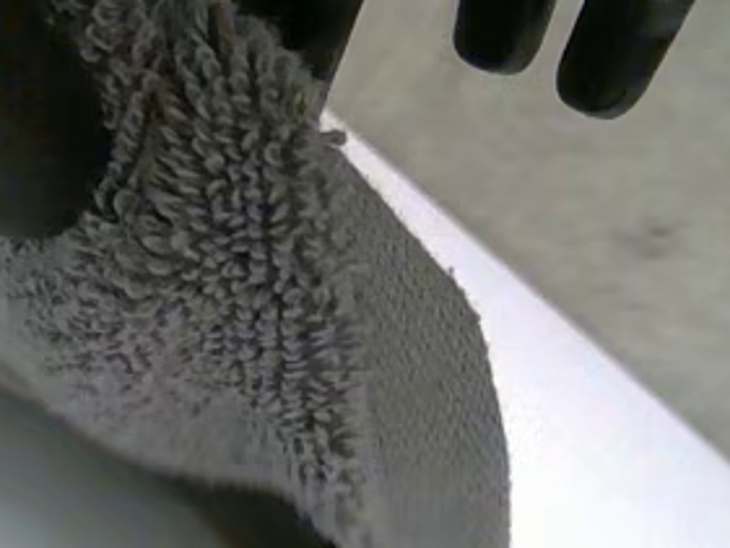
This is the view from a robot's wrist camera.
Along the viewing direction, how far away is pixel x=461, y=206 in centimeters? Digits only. 71.2
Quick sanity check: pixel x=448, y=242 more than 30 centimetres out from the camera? Yes
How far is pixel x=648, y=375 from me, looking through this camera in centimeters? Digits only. 66.6
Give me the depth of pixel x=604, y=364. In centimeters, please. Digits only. 65.9
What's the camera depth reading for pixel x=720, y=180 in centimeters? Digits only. 64.1
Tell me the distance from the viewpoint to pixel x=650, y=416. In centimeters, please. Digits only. 62.8
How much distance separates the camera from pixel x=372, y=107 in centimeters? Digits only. 73.4
